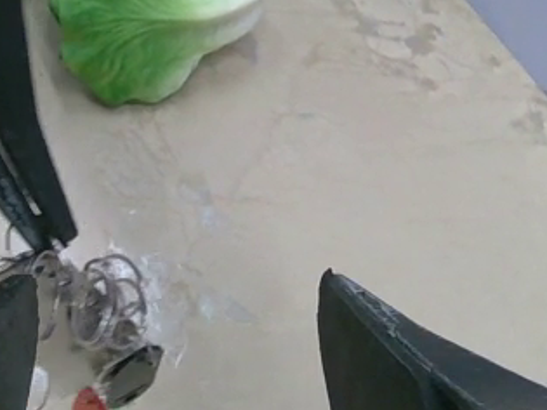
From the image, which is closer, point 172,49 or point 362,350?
point 362,350

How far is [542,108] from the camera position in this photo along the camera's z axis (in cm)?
66.5

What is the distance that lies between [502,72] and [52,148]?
1.392ft

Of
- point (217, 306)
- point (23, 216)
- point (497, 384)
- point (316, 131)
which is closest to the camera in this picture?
point (497, 384)

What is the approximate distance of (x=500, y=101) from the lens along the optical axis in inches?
25.83

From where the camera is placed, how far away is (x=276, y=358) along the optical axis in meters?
0.482

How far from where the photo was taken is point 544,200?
61.2 centimetres

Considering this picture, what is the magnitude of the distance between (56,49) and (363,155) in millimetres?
274

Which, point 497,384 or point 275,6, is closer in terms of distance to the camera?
point 497,384

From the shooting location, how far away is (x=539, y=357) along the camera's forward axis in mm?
535

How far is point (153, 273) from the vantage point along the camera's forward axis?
488 mm

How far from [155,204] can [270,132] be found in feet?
0.393

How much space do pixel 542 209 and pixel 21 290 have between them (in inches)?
21.62

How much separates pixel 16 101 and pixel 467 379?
103 mm

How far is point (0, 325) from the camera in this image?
113 millimetres

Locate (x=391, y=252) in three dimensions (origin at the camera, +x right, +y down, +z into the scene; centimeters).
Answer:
(9.0, 3.7, 54.7)

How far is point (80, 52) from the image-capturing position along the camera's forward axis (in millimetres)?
505

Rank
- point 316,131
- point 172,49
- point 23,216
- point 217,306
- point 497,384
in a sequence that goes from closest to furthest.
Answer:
point 497,384
point 23,216
point 217,306
point 172,49
point 316,131

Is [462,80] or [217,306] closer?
[217,306]

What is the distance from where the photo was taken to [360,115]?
60.7cm

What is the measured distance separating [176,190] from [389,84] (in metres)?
0.230

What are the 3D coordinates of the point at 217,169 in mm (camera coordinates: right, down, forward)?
(-45, -28, 544)

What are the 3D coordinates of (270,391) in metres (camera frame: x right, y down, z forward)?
(-0.003, 0.127, 0.469)
